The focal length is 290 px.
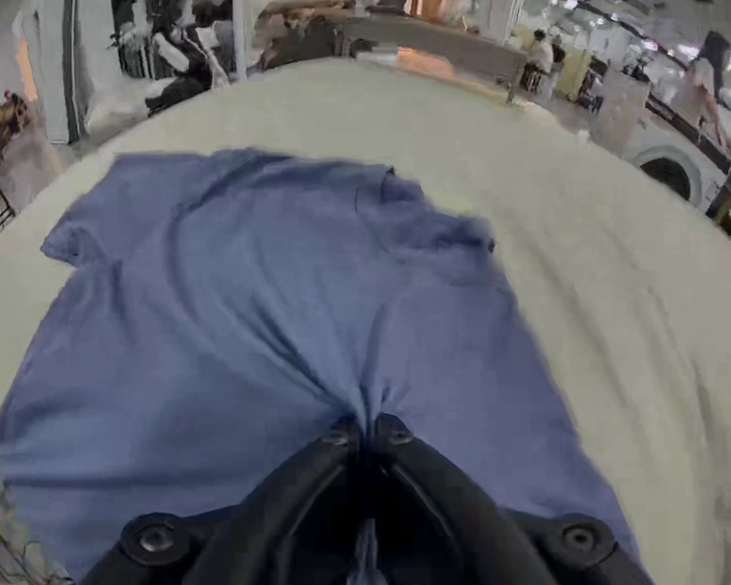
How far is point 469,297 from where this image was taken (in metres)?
0.182

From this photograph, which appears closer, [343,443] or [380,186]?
[343,443]

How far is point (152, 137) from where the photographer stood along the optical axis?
0.321 metres

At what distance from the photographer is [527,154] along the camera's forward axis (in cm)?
39.7

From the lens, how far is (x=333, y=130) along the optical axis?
0.344 meters

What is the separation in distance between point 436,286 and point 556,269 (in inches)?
5.49

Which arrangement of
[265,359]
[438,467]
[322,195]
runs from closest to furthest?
[438,467] → [265,359] → [322,195]

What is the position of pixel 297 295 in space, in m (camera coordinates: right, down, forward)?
(-0.040, 0.002, 0.168)

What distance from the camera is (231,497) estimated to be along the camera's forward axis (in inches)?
4.20

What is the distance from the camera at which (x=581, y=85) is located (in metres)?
3.647

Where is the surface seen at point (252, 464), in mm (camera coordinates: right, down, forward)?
(-53, 81, 117)

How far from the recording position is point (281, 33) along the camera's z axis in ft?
3.043

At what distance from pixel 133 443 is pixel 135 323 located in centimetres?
7.4

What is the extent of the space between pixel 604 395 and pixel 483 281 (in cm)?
13.2

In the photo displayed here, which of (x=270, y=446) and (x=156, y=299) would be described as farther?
(x=156, y=299)

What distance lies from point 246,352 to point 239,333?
0.038 feet

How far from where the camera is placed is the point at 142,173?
0.228 metres

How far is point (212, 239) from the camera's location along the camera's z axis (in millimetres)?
186

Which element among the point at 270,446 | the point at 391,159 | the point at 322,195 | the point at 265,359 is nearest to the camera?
the point at 270,446

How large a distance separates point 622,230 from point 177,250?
0.515 meters

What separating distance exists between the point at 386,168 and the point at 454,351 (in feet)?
0.579

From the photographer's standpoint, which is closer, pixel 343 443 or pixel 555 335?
pixel 343 443

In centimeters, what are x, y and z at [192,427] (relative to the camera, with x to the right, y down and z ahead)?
(-8.6, 6.7, 12.1)
